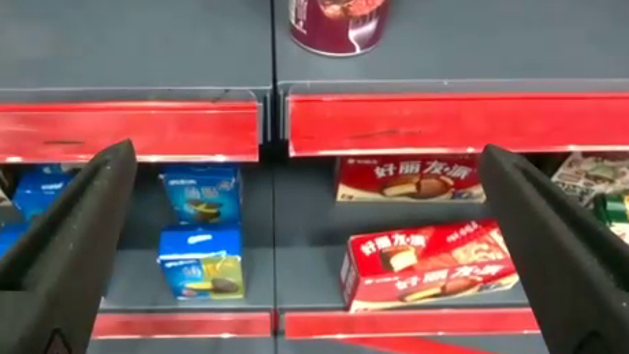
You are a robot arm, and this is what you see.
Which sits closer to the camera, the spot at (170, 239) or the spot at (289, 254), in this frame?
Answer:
The spot at (170, 239).
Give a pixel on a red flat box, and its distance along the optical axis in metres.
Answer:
(424, 260), 0.573 meters
